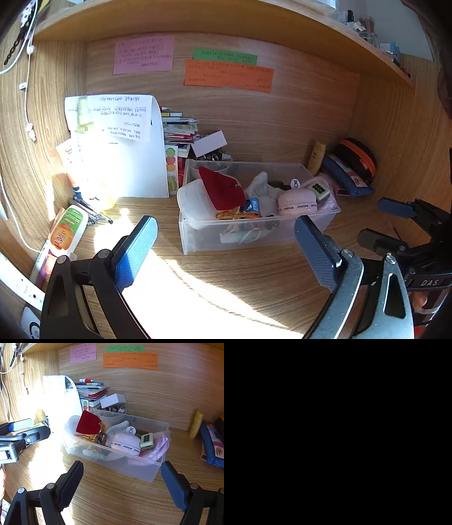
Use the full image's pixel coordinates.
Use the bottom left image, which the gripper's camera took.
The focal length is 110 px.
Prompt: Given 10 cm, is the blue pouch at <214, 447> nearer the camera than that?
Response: no

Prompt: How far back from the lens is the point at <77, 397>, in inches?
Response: ~14.3 in

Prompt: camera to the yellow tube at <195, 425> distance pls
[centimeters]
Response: ~31.4 cm

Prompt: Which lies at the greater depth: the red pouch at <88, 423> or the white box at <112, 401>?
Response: the white box

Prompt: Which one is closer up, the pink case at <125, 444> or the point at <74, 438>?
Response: the pink case at <125, 444>

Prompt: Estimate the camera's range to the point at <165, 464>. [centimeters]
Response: ~9.4 cm

